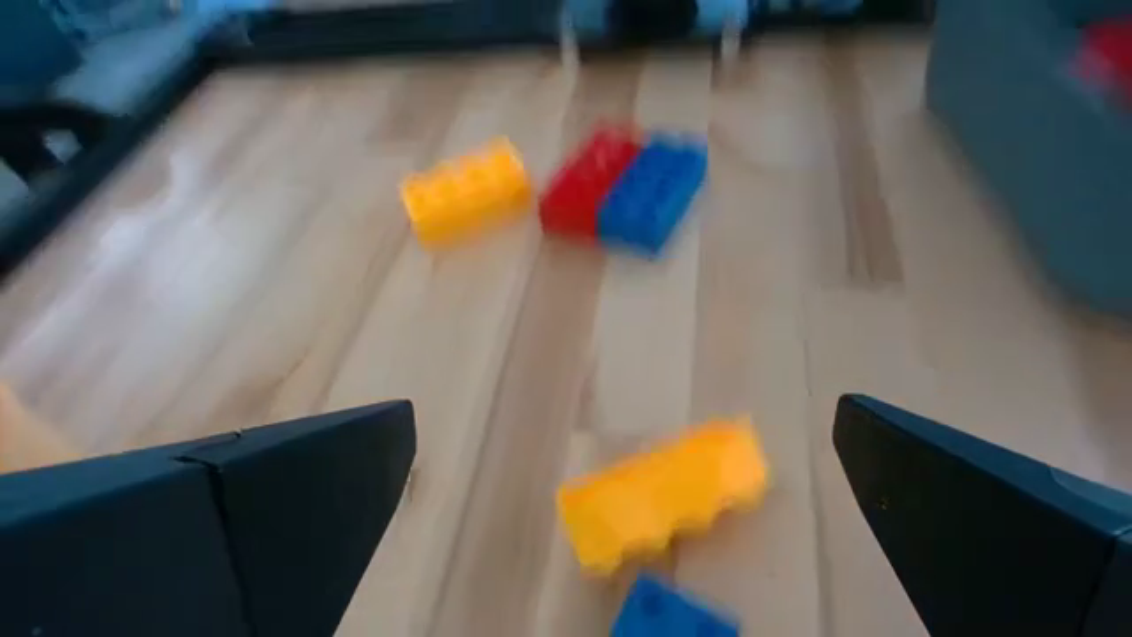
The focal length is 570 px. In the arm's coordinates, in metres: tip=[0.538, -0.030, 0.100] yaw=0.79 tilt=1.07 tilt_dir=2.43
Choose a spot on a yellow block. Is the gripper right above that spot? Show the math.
Yellow block: at (664, 492)
Going straight down, the gripper lands at: (643, 566)
Offset right in the picture ~ 0.009 m
Offset up in the picture ~ 0.020 m
Picture right, in the arm's axes = (cos(yaw), sin(yaw)) = (cos(0.79), sin(0.79)) = (0.704, 0.710)
Picture up, in the arm's axes = (-sin(yaw), cos(yaw)) = (-0.710, 0.704)
Move = offset right * picture right + offset up * picture up = 0.009 * (0.704, 0.710) + 0.020 * (-0.710, 0.704) = (-0.008, 0.020) m
New position = tip + move = (0.538, -0.030) + (-0.008, 0.020) = (0.530, -0.010) m
Distance to move = sqrt((-0.008)**2 + 0.020**2) = 0.022 m
Lined up (within 0.02 m)? 0.022 >= 0.02, so no
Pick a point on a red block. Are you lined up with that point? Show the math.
Red block: at (584, 177)
Going straight down, the gripper lands at: (643, 566)
Offset right in the picture ~ -0.013 m
Offset up in the picture ~ 0.184 m
Picture right, in the arm's axes = (cos(yaw), sin(yaw)) = (cos(0.79), sin(0.79)) = (0.704, 0.710)
Picture up, in the arm's axes = (-sin(yaw), cos(yaw)) = (-0.710, 0.704)
Move = offset right * picture right + offset up * picture up = -0.013 * (0.704, 0.710) + 0.184 * (-0.710, 0.704) = (-0.140, 0.120) m
New position = tip + move = (0.538, -0.030) + (-0.140, 0.120) = (0.398, 0.090) m
Distance to move = sqrt((-0.140)**2 + 0.120**2) = 0.184 m
Lined up (within 0.02 m)? 0.184 >= 0.02, so no
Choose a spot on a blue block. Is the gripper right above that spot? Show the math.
Blue block: at (653, 191)
Going straight down, the gripper lands at: (643, 566)
Offset right in the picture ~ 0.019 m
Offset up in the picture ~ 0.167 m
Picture right, in the arm's axes = (cos(yaw), sin(yaw)) = (cos(0.79), sin(0.79)) = (0.704, 0.710)
Picture up, in the arm's axes = (-sin(yaw), cos(yaw)) = (-0.710, 0.704)
Move = offset right * picture right + offset up * picture up = 0.019 * (0.704, 0.710) + 0.167 * (-0.710, 0.704) = (-0.105, 0.131) m
New position = tip + move = (0.538, -0.030) + (-0.105, 0.131) = (0.433, 0.101) m
Distance to move = sqrt((-0.105)**2 + 0.131**2) = 0.168 m
Lined up (within 0.02 m)? 0.168 >= 0.02, so no
